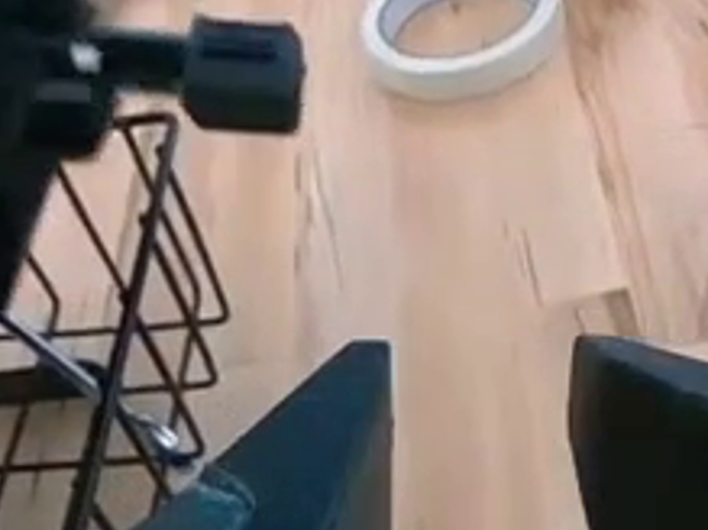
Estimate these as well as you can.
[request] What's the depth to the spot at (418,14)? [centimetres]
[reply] 54.5 centimeters
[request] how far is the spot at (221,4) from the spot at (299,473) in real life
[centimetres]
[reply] 56.3 centimeters
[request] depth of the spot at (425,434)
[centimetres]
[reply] 38.1 centimeters
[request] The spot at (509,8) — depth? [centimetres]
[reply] 52.7 centimeters
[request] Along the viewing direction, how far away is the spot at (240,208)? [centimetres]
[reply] 48.8 centimeters
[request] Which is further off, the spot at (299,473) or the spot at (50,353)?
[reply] the spot at (50,353)
